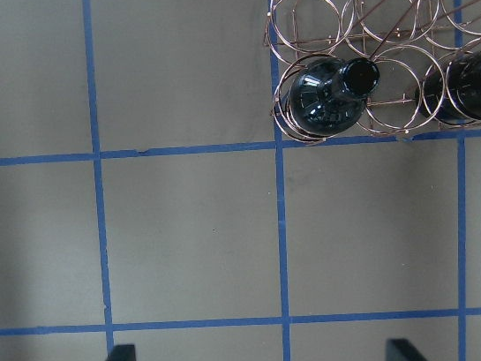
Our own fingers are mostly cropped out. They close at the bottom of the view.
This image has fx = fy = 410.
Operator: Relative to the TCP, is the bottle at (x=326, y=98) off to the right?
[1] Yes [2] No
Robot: 1
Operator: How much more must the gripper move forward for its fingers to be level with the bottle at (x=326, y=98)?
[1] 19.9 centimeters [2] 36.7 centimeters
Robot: 1
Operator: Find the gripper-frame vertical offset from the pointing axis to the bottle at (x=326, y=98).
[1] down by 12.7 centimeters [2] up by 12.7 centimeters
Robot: 2
